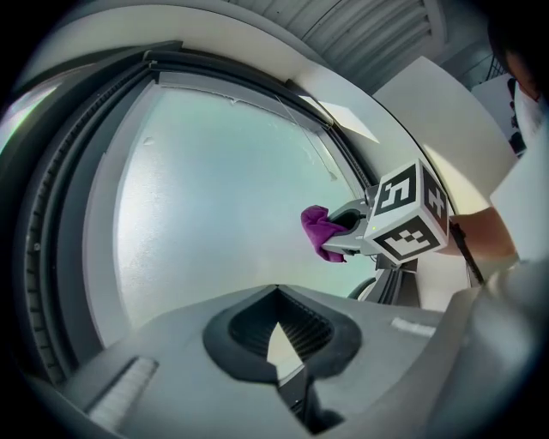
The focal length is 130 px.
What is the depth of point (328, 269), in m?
0.281
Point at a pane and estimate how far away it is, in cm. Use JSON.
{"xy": [220, 182], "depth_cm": 21.2}
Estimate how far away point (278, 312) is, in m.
0.097
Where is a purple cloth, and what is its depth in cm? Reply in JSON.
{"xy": [319, 229], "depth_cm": 21.7}
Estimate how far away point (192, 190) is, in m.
0.179
